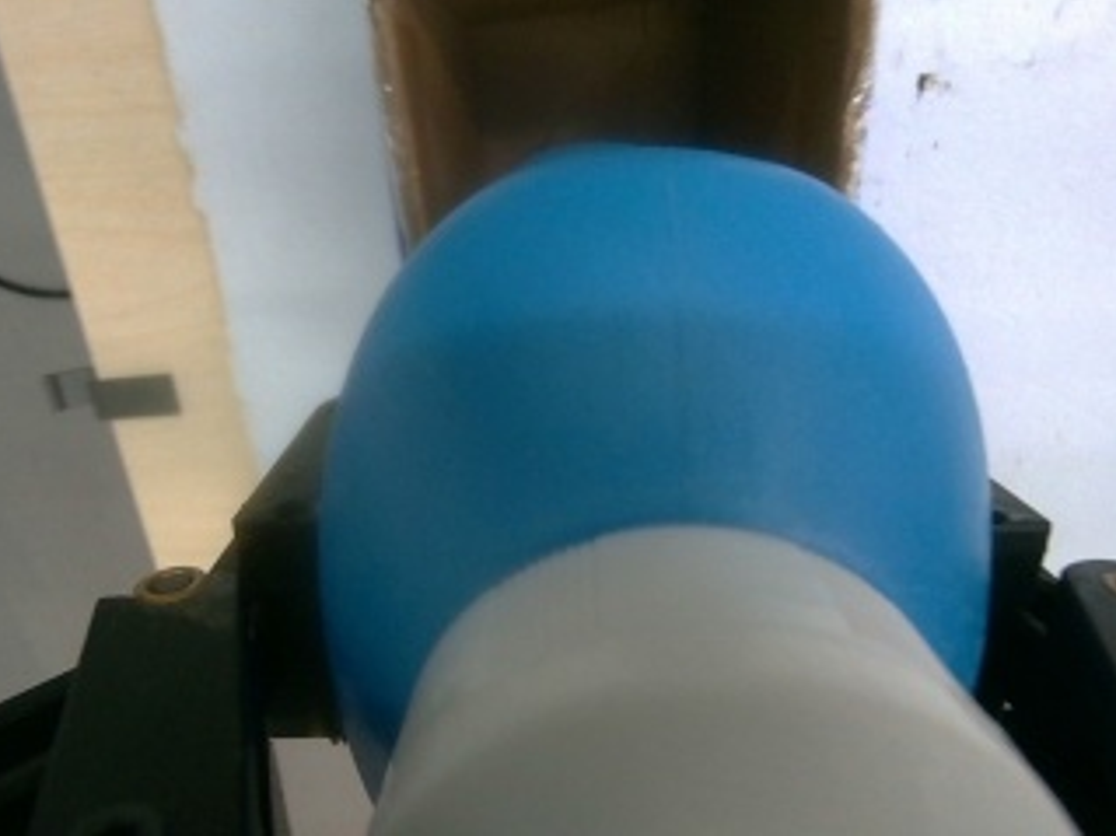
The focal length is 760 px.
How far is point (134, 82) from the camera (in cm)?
32.6
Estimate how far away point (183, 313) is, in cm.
36.3
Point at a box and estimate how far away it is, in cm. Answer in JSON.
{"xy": [523, 75], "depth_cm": 30.4}
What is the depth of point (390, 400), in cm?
8.4
